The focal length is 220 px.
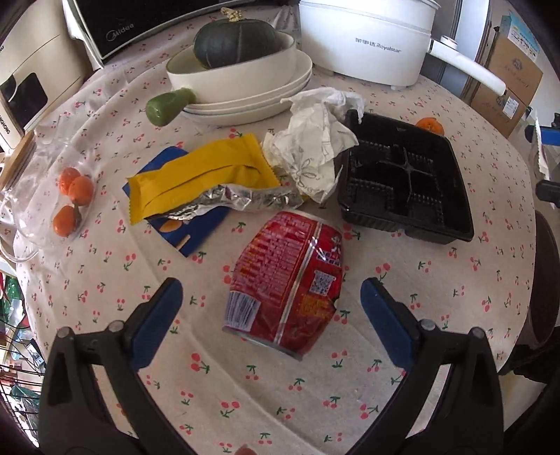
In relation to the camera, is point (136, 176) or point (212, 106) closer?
point (136, 176)

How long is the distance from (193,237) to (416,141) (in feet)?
0.736

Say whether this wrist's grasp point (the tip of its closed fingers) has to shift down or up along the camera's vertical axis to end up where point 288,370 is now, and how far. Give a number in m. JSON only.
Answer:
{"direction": "down", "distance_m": 0.067}

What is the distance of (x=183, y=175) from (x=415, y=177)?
0.194 metres

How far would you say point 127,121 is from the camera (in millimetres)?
257

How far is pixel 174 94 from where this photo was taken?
15.8cm

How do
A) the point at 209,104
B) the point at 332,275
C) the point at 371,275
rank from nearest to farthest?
the point at 332,275
the point at 371,275
the point at 209,104

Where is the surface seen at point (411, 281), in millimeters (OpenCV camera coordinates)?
(109, 48, 136)

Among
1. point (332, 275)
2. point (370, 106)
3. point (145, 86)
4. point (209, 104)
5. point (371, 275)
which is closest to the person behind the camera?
point (332, 275)

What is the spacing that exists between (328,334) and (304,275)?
0.168ft

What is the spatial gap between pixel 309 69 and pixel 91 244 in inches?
11.94

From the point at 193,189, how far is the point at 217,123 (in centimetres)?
10.0

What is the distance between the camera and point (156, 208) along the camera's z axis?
13.6 cm

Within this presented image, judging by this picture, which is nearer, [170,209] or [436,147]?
[170,209]

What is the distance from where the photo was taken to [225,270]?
6.07 inches

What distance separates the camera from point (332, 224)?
12.2 centimetres

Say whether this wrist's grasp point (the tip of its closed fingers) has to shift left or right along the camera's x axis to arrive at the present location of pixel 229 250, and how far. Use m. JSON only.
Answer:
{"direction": "left", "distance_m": 0.031}

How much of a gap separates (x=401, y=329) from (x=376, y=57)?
31.0 centimetres

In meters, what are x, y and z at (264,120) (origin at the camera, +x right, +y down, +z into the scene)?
(-0.007, -0.109, 0.218)

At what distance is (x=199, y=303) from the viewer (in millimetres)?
144

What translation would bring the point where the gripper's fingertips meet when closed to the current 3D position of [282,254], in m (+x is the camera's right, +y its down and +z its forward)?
(0.007, -0.015, -0.008)

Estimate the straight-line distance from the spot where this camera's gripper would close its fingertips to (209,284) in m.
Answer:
0.051

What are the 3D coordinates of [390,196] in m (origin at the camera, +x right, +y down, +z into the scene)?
(0.101, -0.020, 0.162)

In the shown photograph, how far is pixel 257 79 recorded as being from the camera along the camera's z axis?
168mm

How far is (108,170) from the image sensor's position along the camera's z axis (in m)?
0.217

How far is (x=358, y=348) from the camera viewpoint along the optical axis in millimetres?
121

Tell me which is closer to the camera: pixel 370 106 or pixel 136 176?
pixel 136 176
